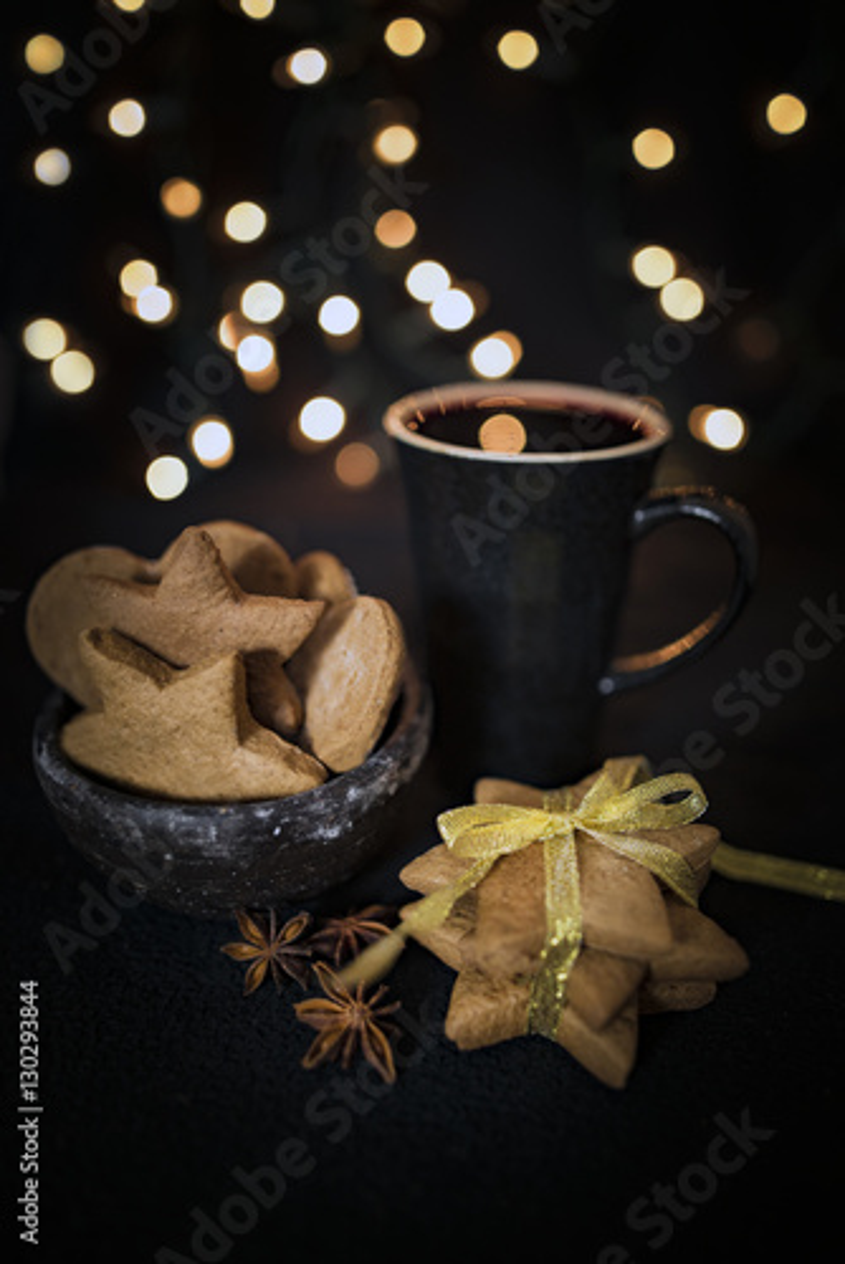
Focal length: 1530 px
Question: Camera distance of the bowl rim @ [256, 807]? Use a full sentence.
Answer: In this image, the depth of the bowl rim @ [256, 807] is roughly 40 cm.

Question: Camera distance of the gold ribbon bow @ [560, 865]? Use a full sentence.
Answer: In this image, the depth of the gold ribbon bow @ [560, 865] is roughly 40 cm.

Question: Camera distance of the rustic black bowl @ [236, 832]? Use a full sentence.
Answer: In this image, the depth of the rustic black bowl @ [236, 832] is roughly 40 cm.

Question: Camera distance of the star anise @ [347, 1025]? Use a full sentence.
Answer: In this image, the depth of the star anise @ [347, 1025] is roughly 40 cm.

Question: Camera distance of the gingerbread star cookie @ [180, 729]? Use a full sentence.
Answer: In this image, the depth of the gingerbread star cookie @ [180, 729] is roughly 41 cm.

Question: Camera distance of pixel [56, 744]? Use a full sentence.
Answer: In this image, the depth of pixel [56, 744] is roughly 43 cm.

